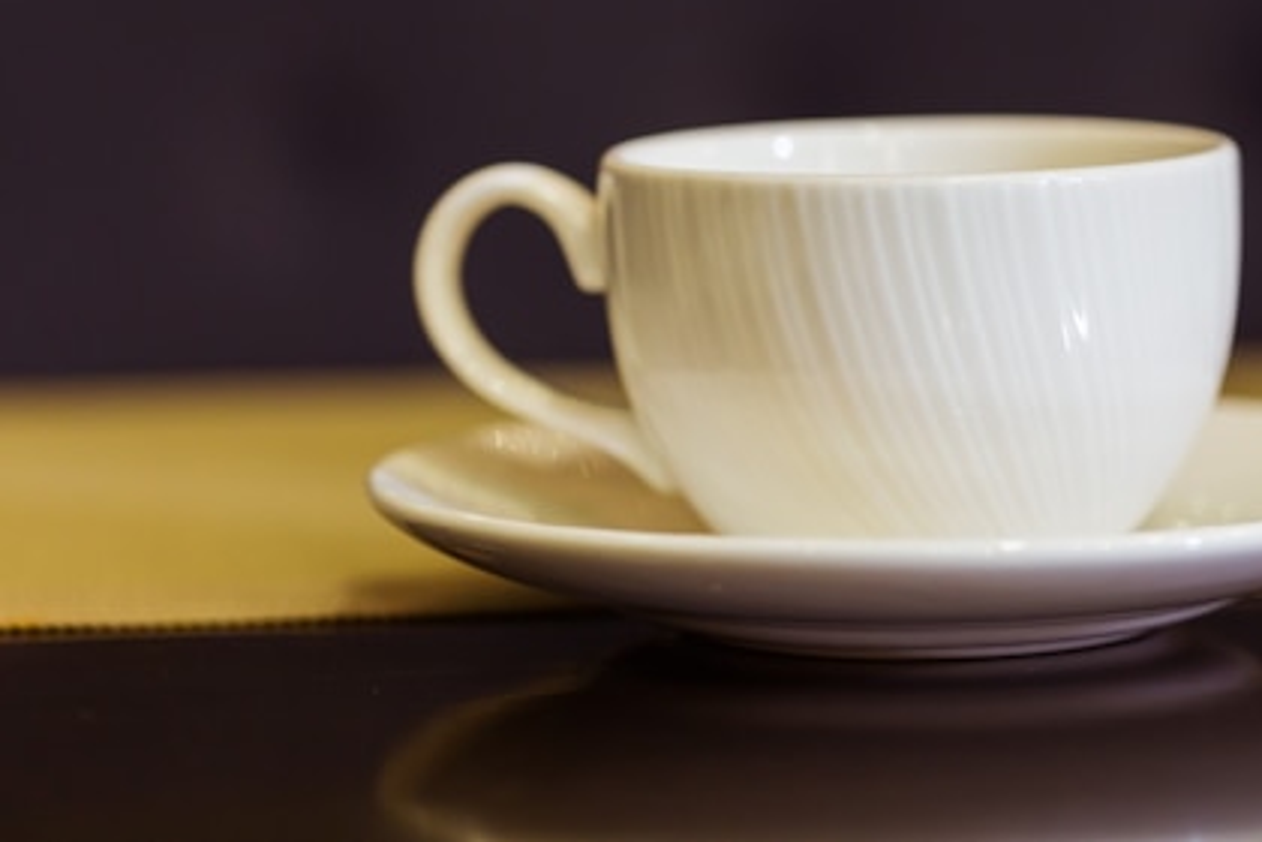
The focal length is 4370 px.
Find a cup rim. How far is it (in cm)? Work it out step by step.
Position in the image: (914, 127)
Endpoints: (602, 157), (1227, 139)
Apparent size = √((1227 − 602)² + (157 − 139)²) = 625 px
Real size ≈ 9.0 cm
Depth = focal length × real size ÷ apparent size = 4370 × 9.0 ÷ 625 = 62.9 cm
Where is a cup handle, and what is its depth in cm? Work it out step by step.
Position in the image: (473, 341)
Endpoints: (464, 178), (662, 491)
Apparent size = √((662 − 464)² + (491 − 178)²) = 370 px
Real size ≈ 5.3 cm
Depth = focal length × real size ÷ apparent size = 4370 × 5.3 ÷ 370 = 62.6 cm
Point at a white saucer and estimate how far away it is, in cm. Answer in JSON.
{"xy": [935, 587], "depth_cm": 54.9}
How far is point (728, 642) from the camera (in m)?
0.596
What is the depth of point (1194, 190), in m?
0.596
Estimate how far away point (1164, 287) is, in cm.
59.2
